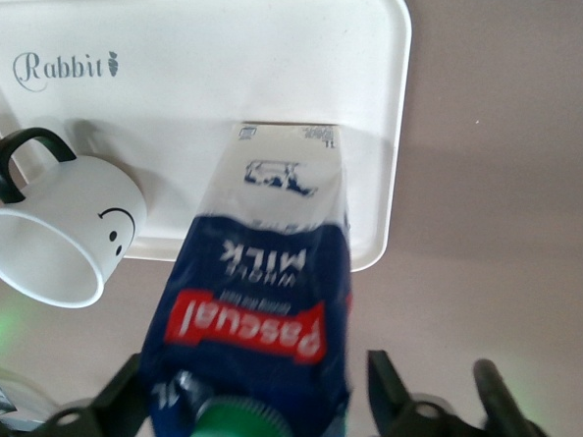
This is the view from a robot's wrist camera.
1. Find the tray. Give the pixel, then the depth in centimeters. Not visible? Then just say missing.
(214,72), 25.2 cm
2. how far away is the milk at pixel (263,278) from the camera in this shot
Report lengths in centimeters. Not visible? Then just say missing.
15.0 cm
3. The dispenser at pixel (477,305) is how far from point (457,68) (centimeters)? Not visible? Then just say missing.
missing
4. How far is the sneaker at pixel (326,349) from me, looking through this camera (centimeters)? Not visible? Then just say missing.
missing
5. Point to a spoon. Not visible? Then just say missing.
missing
